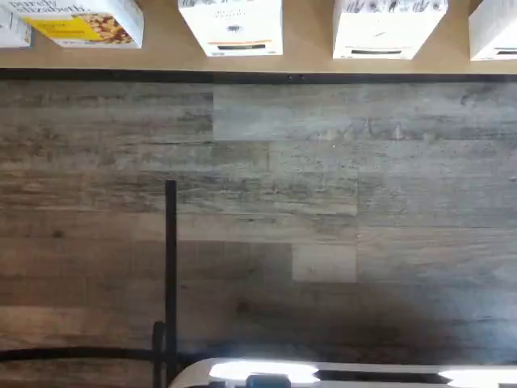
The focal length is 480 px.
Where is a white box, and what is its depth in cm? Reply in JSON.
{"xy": [232, 26], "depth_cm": 64.3}
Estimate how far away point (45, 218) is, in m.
0.857
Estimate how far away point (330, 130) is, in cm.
82.2
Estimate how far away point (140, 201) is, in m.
0.843
